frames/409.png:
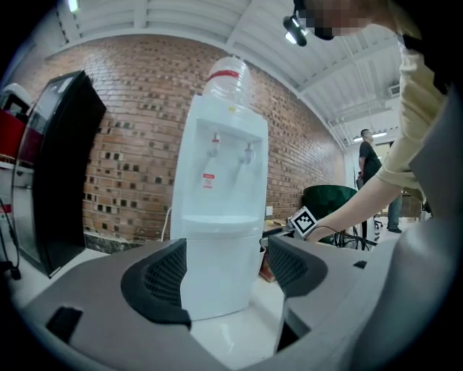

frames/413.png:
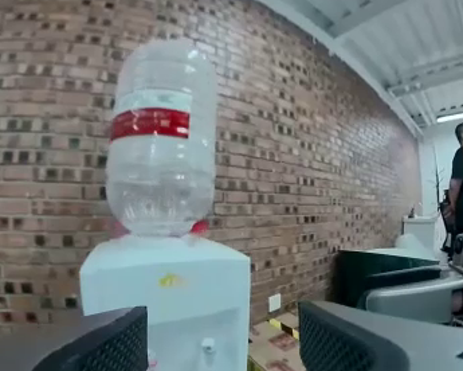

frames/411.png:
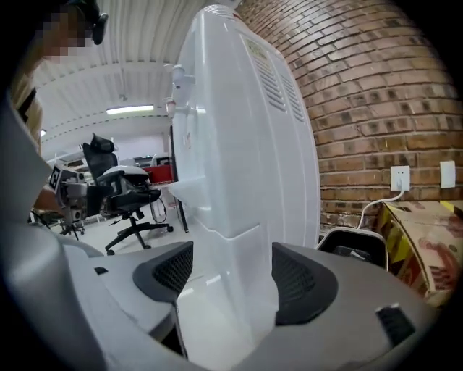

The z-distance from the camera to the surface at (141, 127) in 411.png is 2643 millimetres.
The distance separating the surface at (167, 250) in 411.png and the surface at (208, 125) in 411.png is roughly 104 millimetres.
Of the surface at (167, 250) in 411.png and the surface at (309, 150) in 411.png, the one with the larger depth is the surface at (309, 150) in 411.png.
